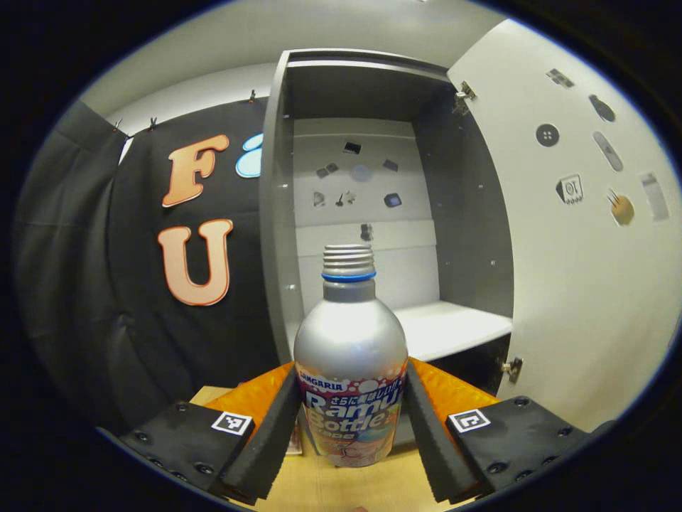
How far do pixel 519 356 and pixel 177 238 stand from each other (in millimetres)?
1037

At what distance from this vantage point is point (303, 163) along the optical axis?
559mm

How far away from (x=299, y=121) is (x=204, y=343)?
0.902m

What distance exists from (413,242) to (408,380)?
0.504 m

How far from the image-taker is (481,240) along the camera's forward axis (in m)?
0.399

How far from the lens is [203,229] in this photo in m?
0.705

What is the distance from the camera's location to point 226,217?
0.723 meters

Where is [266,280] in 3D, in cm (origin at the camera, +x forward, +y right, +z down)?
(23.1, -7.8, 2.9)

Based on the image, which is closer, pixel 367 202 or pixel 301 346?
pixel 301 346

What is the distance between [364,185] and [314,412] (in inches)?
22.52

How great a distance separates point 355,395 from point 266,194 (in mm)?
224

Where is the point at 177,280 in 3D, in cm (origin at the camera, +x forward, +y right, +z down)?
(68.5, -60.7, 9.7)

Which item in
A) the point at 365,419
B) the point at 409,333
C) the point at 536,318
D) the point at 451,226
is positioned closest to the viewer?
the point at 365,419

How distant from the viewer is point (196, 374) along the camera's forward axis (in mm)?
687

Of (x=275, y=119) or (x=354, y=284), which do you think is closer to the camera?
(x=354, y=284)

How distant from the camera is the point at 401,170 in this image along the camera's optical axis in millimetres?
593

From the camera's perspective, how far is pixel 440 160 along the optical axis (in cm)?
49.5

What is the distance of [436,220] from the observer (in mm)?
566

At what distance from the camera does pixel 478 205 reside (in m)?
0.392

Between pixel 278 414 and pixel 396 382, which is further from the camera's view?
pixel 396 382

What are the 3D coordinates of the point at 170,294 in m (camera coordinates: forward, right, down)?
(0.681, -0.649, 0.160)

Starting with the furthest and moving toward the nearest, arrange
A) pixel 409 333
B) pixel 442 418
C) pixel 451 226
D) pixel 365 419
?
pixel 451 226, pixel 409 333, pixel 365 419, pixel 442 418

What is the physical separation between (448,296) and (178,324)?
3.058 ft
